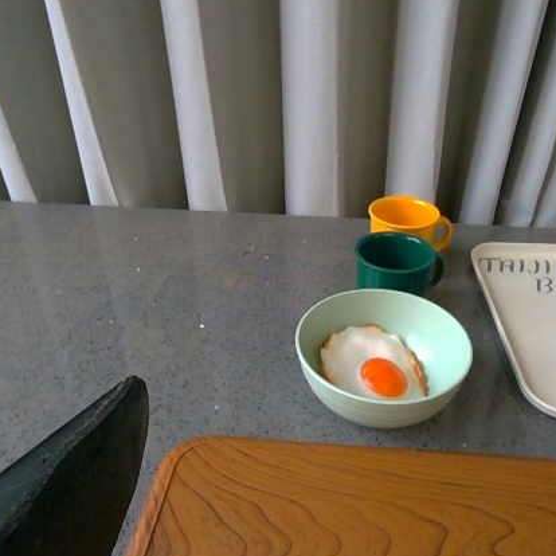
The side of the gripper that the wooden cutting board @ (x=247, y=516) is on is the left.
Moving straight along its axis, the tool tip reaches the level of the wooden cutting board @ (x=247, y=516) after 12.9 cm.
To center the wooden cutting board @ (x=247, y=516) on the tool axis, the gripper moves 4.6 cm to the left and 21.0 cm down.
